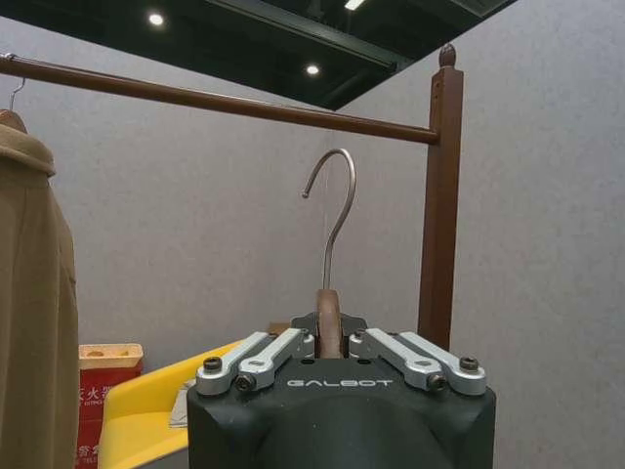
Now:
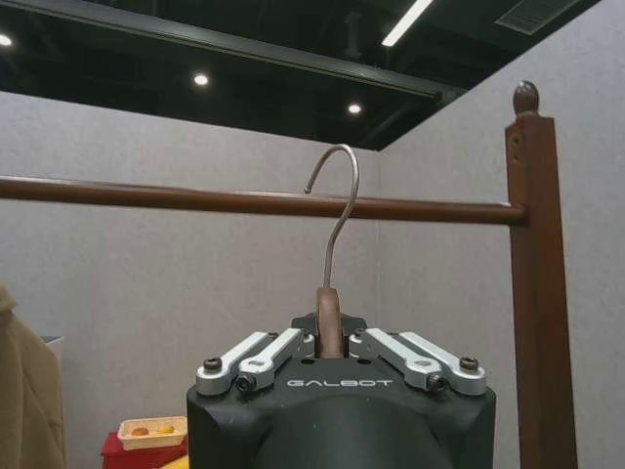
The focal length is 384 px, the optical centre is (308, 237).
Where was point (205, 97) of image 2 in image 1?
[160, 37]
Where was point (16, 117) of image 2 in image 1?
out of view
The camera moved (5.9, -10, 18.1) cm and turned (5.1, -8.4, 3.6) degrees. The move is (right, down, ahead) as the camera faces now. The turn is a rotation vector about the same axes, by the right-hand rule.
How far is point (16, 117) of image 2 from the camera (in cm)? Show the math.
In image 1: out of view, so can't triangulate
Depth by eye ≈ 105.3 cm
